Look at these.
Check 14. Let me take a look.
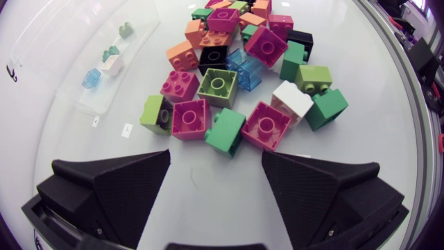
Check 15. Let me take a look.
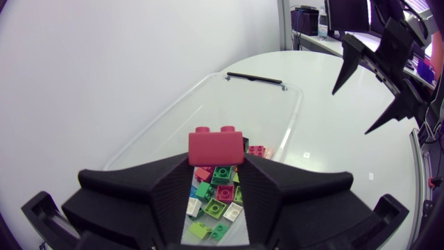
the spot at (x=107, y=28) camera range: 312 millimetres
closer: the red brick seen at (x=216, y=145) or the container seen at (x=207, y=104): The red brick
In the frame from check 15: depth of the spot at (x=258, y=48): 989 millimetres
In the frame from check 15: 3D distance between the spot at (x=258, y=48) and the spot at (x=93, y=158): 1085 millimetres
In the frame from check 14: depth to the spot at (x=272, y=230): 100 millimetres
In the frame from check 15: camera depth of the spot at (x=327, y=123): 365 millimetres
